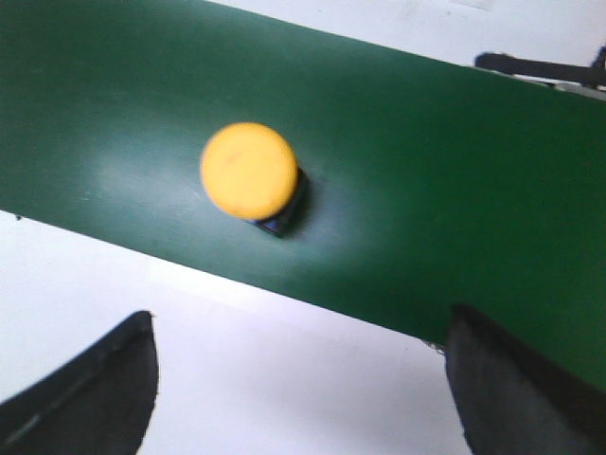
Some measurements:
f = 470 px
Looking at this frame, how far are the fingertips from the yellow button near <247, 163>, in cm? The gap is 7.5 centimetres.
